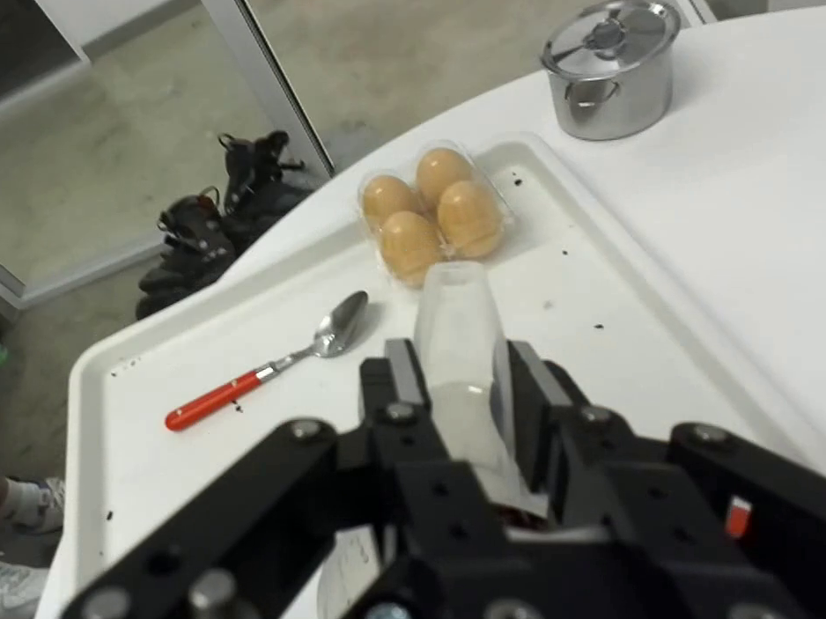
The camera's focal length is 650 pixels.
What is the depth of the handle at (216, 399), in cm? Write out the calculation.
True size ~ 8.3 cm
Opposite edges: (166, 426), (259, 378)
Apparent size = sqrt((259 - 166)**2 + (426 - 378)**2) = 105 px
Distance from the camera = focal length * true size / apparent size = 650 * 8.3 / 105 = 51.4 cm
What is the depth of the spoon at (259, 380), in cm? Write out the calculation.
True size ~ 16.9 cm
Opposite edges: (186, 428), (363, 313)
Apparent size = sqrt((363 - 186)**2 + (428 - 313)**2) = 211 px
Distance from the camera = focal length * true size / apparent size = 650 * 16.9 / 211 = 52.1 cm
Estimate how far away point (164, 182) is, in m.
2.407
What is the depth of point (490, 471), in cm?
14.1
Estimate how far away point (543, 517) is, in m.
0.136
